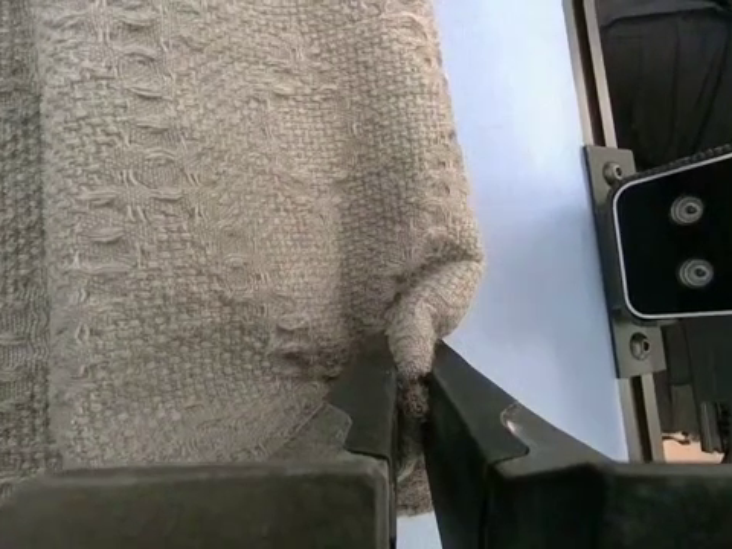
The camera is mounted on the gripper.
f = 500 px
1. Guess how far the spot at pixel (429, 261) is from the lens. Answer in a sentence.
Along the camera's viewing axis, the spot at pixel (429, 261) is 112 millimeters out.
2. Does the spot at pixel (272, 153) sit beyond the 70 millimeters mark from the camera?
Yes.
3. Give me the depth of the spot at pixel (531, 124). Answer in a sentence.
The range from the camera to the spot at pixel (531, 124) is 164 millimeters.
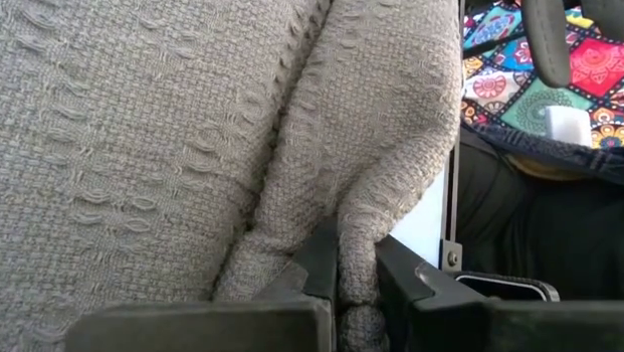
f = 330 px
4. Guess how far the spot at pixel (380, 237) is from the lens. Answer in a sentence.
Along the camera's viewing axis, the spot at pixel (380, 237) is 89 millimeters out.
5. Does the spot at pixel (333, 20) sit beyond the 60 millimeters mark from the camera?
Yes.
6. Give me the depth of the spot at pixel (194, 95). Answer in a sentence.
The range from the camera to the spot at pixel (194, 95) is 108 millimeters.
